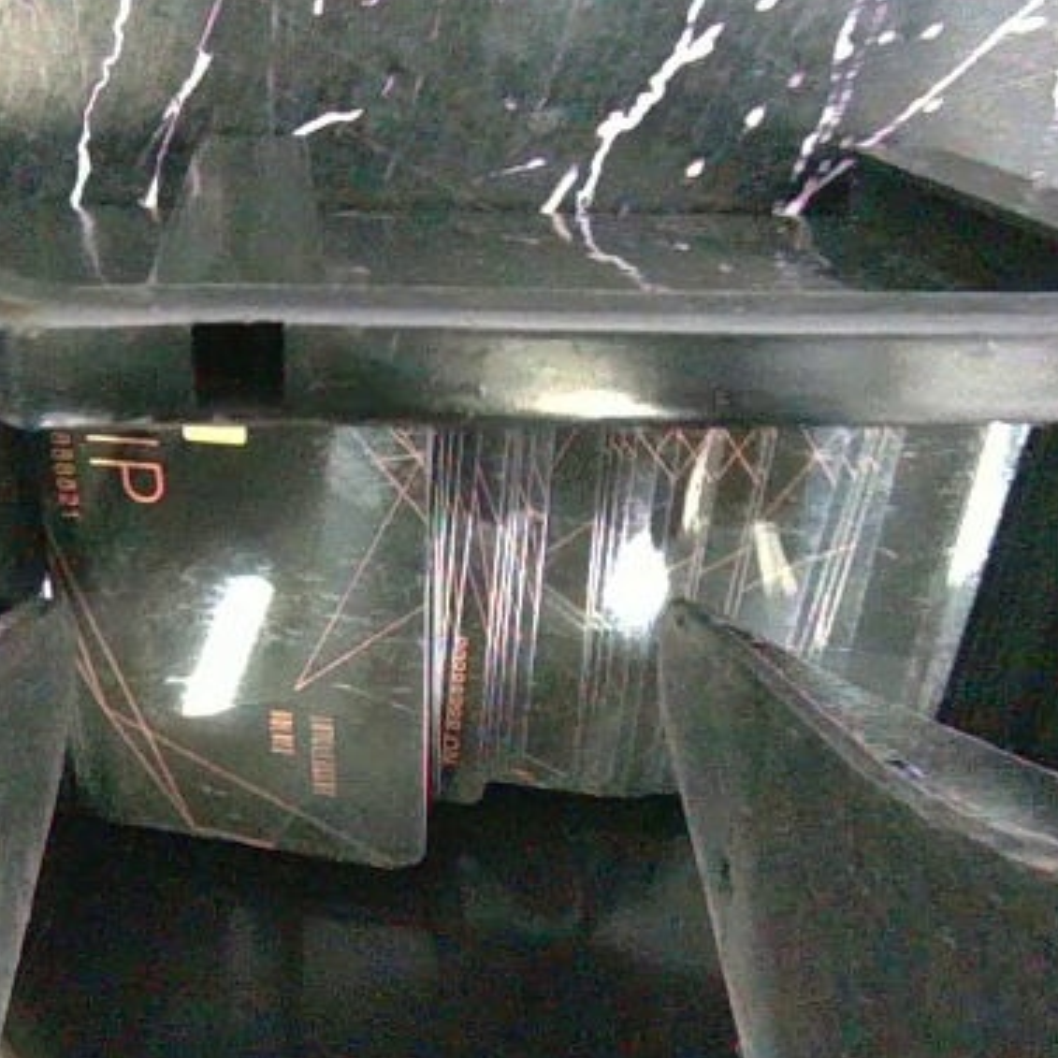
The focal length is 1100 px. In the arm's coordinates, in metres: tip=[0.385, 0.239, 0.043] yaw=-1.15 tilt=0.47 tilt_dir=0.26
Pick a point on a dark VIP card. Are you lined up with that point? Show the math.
Dark VIP card: pixel (242, 571)
Where the gripper would land: (368, 634)
Offset right in the picture ≈ -0.017 m
Offset up in the picture ≈ 0.009 m
Picture right, in the arm's axes = (cos(yaw), sin(yaw)) = (cos(-1.15), sin(-1.15)) = (0.408, -0.913)
Picture up, in the arm's axes = (-sin(yaw), cos(yaw)) = (0.913, 0.408)
Move = offset right × picture right + offset up × picture up = -0.017 × (0.408, -0.913) + 0.009 × (0.913, 0.408) = (0.001, 0.019) m
Target = tip + move = (0.385, 0.239) + (0.001, 0.019) = (0.386, 0.258) m
Distance to move = √(0.001² + 0.019²) = 0.019 m
Lined up (within 0.02 m)? 0.019 < 0.02, so yes
